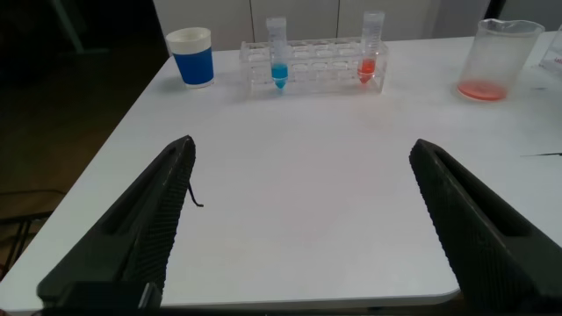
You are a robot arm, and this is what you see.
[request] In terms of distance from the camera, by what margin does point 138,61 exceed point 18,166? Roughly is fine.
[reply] 1067 mm.
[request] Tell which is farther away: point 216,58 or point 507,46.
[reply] Point 216,58.
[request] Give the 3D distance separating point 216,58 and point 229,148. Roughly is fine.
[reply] 334 mm.
